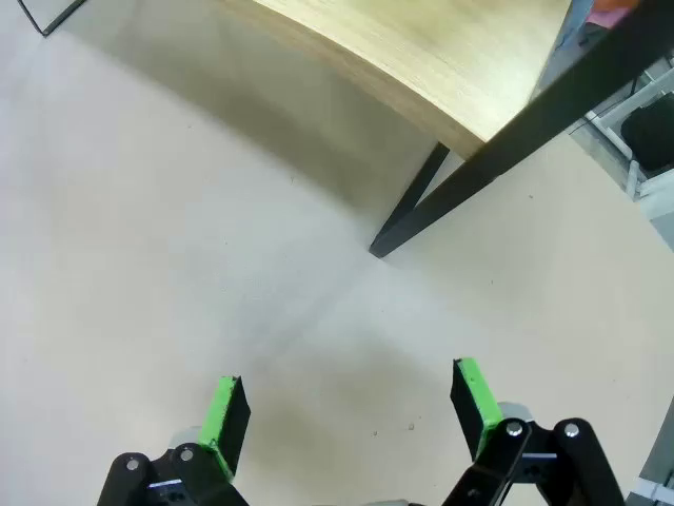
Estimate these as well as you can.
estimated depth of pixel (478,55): 4.6 in
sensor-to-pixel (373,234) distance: 10.7 in
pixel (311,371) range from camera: 9.8 in
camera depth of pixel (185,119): 10.5 in
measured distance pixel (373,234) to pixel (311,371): 4.2 in
